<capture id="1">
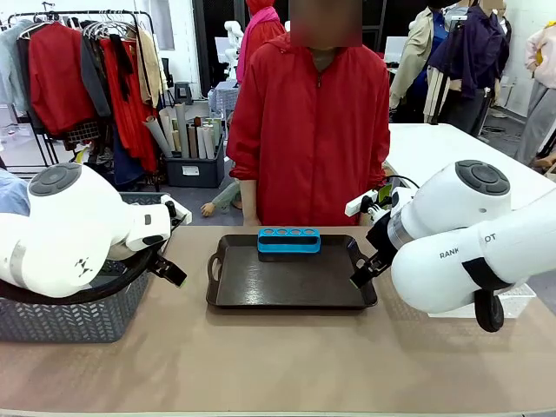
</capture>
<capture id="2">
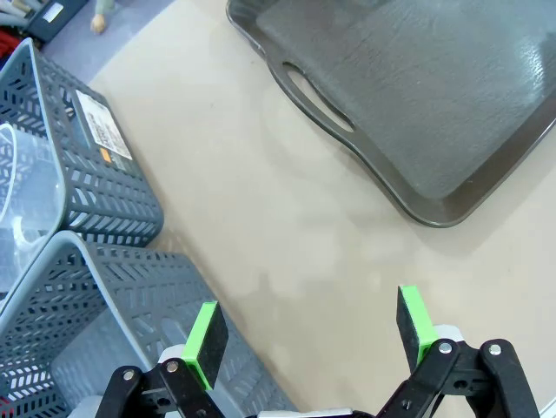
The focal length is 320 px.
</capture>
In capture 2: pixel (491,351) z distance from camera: 3.1 in.
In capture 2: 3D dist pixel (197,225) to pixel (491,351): 9.5 in.
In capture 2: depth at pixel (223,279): 10.3 in.
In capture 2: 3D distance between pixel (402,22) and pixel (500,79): 4.1 in.
